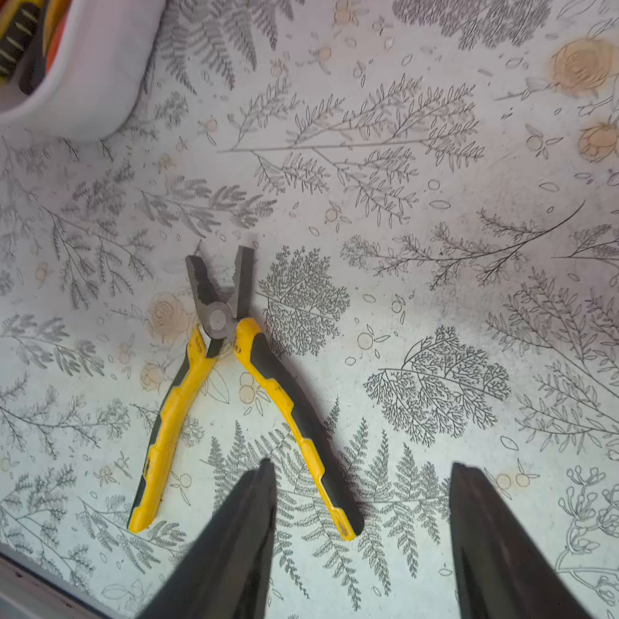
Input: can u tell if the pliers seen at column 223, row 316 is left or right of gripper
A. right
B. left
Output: B
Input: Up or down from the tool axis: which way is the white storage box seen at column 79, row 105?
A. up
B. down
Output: A
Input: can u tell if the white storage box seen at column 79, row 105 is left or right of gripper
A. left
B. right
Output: A
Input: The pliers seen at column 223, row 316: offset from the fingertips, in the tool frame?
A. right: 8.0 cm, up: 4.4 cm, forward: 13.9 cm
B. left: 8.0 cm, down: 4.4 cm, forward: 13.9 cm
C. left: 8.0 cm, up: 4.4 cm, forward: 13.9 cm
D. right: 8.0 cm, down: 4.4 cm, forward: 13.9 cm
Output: B
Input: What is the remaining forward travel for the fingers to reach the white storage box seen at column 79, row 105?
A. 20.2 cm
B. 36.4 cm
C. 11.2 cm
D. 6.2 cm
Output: A
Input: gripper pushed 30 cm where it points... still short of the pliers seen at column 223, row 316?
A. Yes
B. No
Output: B
